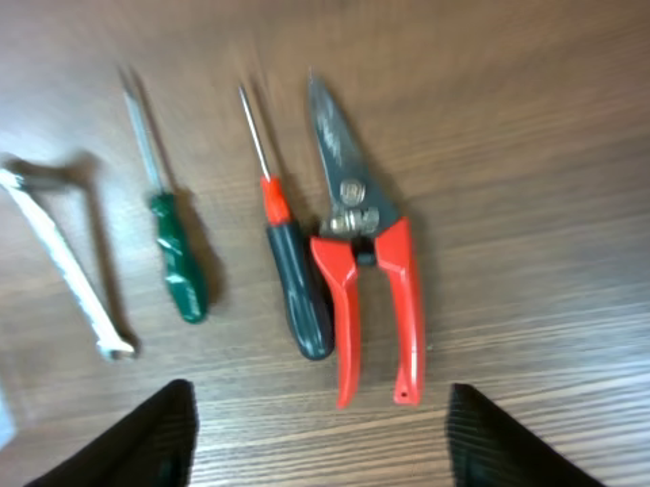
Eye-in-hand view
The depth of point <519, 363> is 24 cm.
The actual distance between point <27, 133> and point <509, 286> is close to 28 cm.
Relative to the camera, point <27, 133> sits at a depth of 25 cm.
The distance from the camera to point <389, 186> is 23 cm.
